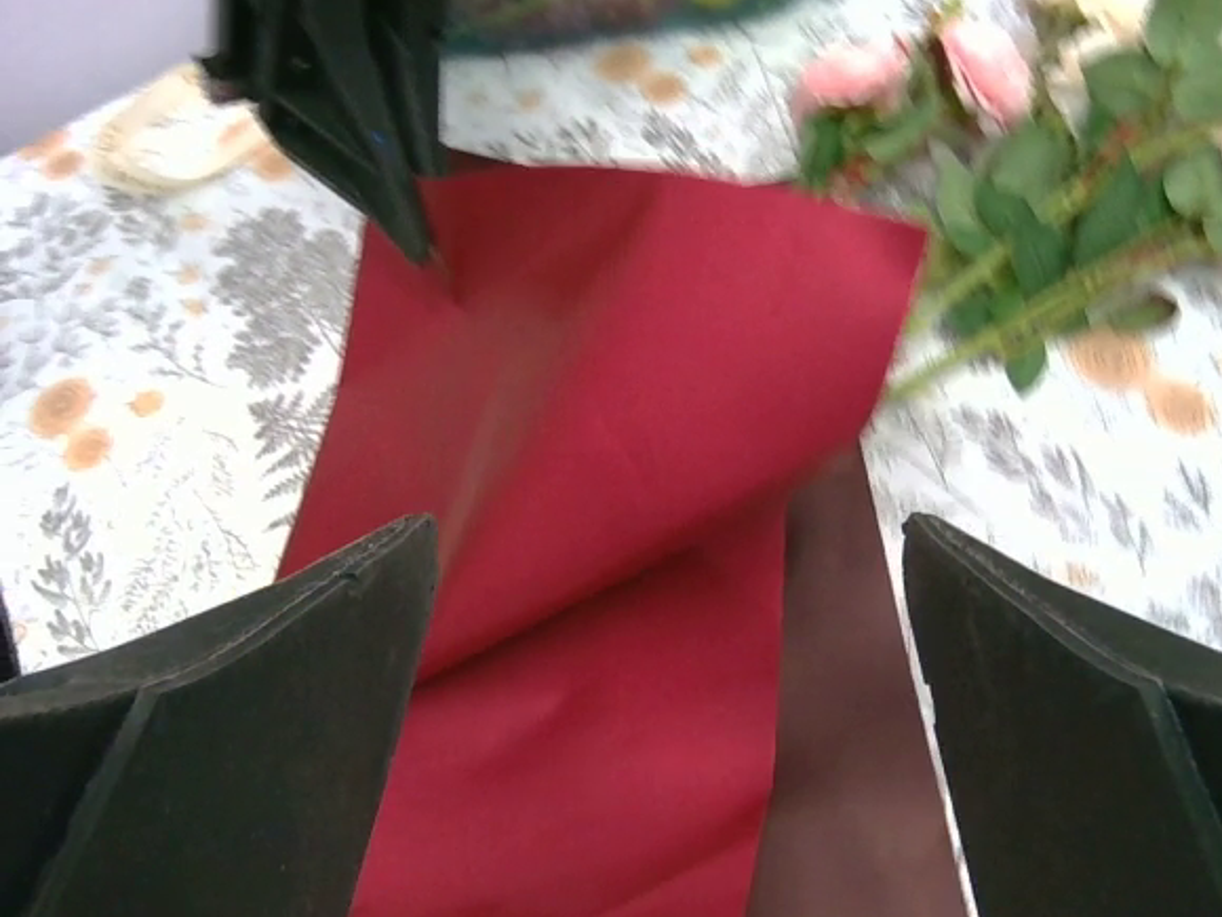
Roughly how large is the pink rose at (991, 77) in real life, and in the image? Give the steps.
Physical span ≈ 6.2 cm
Opposite edges: (957, 19), (1017, 121)
Span in pixels = sqrt((1017 - 957)^2 + (121 - 19)^2) = 118 px
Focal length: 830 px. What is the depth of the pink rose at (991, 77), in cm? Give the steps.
Distance from the camera = focal length * physical span / span in pixels = 830 * 6.2 / 118 = 43.6 cm
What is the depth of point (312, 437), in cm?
44.1
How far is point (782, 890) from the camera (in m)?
0.31
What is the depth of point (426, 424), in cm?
34.7
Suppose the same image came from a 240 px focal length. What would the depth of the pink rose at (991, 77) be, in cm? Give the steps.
Distance from the camera = focal length * physical span / span in pixels = 240 * 6.2 / 118 = 12.6 cm
